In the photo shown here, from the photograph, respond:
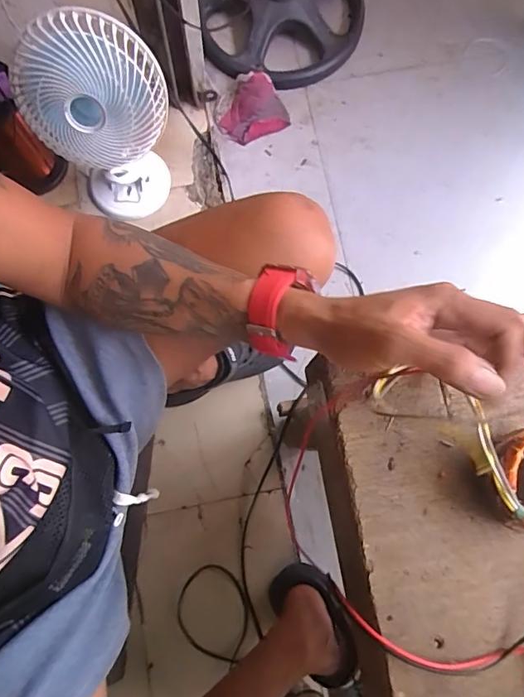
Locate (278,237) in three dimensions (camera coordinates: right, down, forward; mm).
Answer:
(14, -94, 411)

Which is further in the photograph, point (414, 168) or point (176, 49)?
point (414, 168)

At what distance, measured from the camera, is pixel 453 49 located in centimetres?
119.9

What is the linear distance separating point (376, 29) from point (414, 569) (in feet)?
4.426

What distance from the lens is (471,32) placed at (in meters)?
1.192

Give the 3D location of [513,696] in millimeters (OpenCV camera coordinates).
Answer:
(181, 251, 349)

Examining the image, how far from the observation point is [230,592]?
810 mm

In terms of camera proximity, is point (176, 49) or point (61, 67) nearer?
point (61, 67)

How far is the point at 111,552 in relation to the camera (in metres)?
0.479

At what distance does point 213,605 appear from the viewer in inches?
31.69

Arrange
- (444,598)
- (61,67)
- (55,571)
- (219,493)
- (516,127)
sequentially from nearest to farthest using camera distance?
(444,598)
(55,571)
(61,67)
(219,493)
(516,127)

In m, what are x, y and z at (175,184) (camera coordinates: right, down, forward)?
(-0.181, -0.343, 1.007)

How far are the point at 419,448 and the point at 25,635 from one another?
0.400 meters

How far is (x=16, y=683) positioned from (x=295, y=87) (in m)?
1.279

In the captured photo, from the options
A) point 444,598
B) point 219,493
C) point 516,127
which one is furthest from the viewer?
point 516,127

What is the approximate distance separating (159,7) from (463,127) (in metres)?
0.756

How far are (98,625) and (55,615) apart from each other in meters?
0.057

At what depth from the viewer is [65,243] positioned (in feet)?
1.242

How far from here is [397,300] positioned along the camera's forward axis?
12.06 inches

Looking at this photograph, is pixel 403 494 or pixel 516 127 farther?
pixel 516 127

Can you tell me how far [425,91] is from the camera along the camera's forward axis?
1199 mm

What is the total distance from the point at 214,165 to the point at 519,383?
79.1cm

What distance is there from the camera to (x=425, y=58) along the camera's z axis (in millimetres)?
1219
